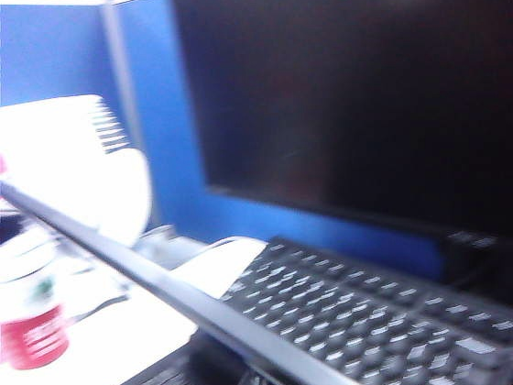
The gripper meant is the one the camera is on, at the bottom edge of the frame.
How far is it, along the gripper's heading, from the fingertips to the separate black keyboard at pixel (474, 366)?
156 mm.
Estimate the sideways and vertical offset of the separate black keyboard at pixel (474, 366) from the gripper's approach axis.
Right 142 mm, down 188 mm.
